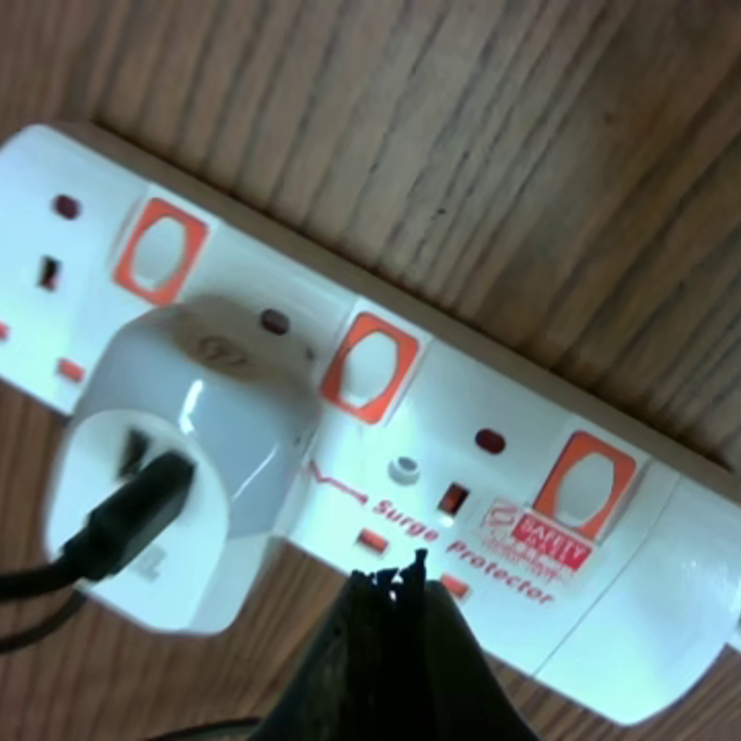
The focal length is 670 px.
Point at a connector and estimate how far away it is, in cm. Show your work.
Position in the image: (138, 511)
Edge pixels: (78, 565), (189, 464)
Apparent size = sqrt((189 - 78)**2 + (565 - 464)**2) = 150 px
Physical size ~ 2.5 cm
Distance = focal length * physical size / apparent size = 670 * 2.5 / 150 = 11.2 cm
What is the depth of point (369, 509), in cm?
16.1
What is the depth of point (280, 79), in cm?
15.4
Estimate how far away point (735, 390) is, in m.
0.156
